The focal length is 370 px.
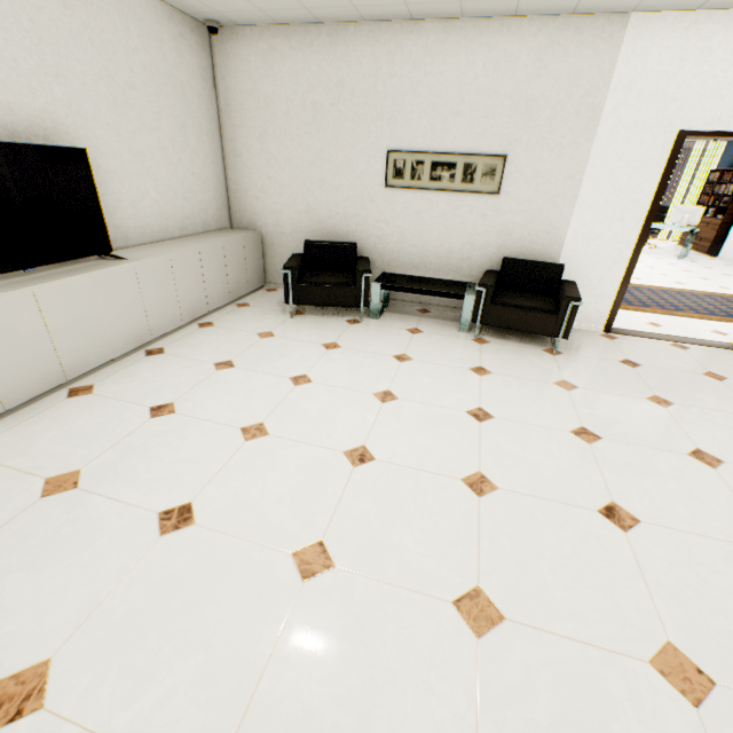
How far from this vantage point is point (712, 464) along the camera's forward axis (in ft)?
8.06

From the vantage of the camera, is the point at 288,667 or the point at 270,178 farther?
the point at 270,178

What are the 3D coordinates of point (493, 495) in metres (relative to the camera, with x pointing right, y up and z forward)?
(0.73, -0.74, 2.12)

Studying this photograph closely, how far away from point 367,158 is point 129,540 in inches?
175

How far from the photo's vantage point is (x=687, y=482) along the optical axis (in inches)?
90.2

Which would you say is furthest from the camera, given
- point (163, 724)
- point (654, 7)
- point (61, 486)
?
point (654, 7)

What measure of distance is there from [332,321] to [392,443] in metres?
2.30

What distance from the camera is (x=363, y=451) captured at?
239 cm

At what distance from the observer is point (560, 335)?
3.80 meters

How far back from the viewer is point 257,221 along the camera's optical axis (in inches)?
203

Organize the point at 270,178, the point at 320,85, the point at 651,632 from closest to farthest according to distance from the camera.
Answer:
the point at 651,632
the point at 320,85
the point at 270,178

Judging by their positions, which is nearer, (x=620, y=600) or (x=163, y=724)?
(x=163, y=724)

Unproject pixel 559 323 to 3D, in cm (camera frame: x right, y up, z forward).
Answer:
(199, 44, 378)

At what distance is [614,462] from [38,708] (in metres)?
3.02

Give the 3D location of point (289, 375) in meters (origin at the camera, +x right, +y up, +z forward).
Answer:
(-0.68, -0.08, 3.22)

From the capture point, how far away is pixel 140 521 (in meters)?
1.85

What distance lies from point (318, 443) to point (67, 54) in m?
3.69

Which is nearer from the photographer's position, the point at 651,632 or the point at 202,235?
the point at 651,632

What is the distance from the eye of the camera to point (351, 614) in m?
1.51

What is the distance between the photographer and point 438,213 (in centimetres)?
449

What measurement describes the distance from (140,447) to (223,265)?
109 inches

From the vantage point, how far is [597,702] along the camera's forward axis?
129 cm

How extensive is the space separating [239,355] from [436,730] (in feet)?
9.87
